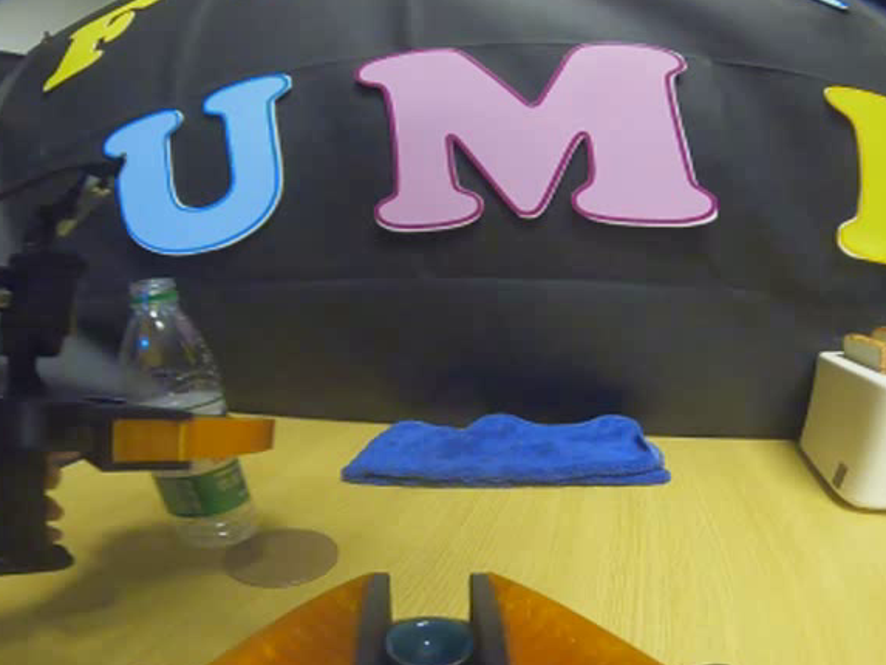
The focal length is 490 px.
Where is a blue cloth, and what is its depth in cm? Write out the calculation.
Position in the image: (495, 453)
Edges: (362, 450), (659, 450)
Span in pixels = 659 - 362 = 297 px
Actual span ≈ 35.6 cm
Distance from the camera = focal length * actual span / span in pixels = 490 * 35.6 / 297 = 58.7 cm
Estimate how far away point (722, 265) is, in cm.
46.9
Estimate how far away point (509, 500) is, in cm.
49.9
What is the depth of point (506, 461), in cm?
54.2
